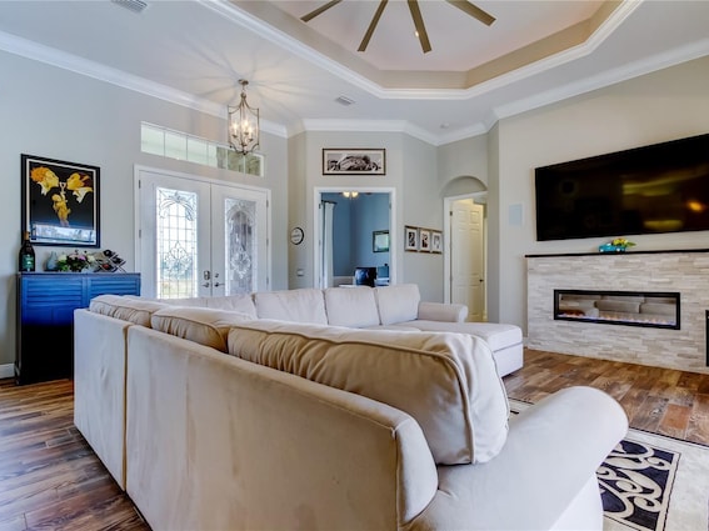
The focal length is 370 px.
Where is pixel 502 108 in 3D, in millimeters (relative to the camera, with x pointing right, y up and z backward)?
(1978, 2106, -4840)

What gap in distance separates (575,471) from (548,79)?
4.55 metres

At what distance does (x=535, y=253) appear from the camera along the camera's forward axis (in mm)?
4670

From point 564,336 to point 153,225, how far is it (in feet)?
16.6

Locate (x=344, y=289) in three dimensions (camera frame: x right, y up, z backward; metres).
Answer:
(-0.09, -0.22, -3.45)

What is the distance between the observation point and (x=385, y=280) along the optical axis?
7.43 metres

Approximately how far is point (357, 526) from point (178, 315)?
1.08 m

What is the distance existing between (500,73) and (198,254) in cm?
435

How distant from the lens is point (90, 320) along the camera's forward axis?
2.02 metres

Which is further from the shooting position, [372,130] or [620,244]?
[372,130]

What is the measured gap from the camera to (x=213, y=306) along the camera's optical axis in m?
2.44

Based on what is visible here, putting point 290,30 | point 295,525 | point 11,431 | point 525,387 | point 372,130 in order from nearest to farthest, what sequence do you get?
point 295,525, point 11,431, point 525,387, point 290,30, point 372,130

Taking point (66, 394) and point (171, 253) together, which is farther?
point (171, 253)

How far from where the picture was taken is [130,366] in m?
1.51

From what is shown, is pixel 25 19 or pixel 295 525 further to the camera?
pixel 25 19

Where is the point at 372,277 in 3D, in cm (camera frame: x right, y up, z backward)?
(35, -24, -715)

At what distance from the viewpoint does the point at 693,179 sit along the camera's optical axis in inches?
137

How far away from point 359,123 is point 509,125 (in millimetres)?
2073

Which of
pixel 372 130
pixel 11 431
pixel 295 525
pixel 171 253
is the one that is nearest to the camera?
pixel 295 525

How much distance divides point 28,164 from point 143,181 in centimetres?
98

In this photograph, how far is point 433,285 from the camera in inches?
238

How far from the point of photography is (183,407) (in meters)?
1.12

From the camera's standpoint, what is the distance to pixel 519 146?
189 inches
